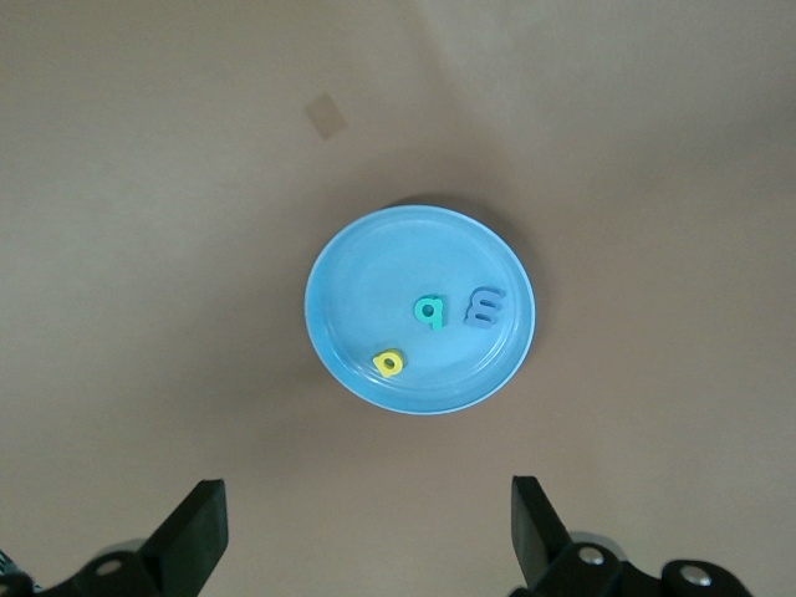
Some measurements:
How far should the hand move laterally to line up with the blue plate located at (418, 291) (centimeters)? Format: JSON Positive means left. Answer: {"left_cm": -2.4}
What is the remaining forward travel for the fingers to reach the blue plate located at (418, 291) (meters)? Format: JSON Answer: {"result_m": 0.265}
